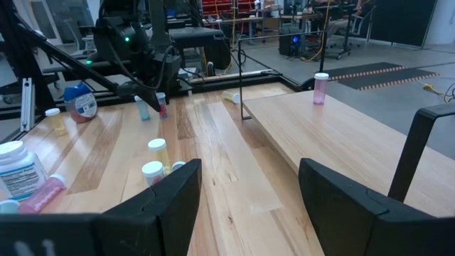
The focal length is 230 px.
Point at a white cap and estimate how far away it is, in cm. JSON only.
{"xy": [157, 144], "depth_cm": 34.9}
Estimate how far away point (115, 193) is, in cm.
34.9
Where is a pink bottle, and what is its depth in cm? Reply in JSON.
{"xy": [321, 77], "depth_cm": 46.0}
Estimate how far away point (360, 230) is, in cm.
6.2
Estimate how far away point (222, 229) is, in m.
0.278
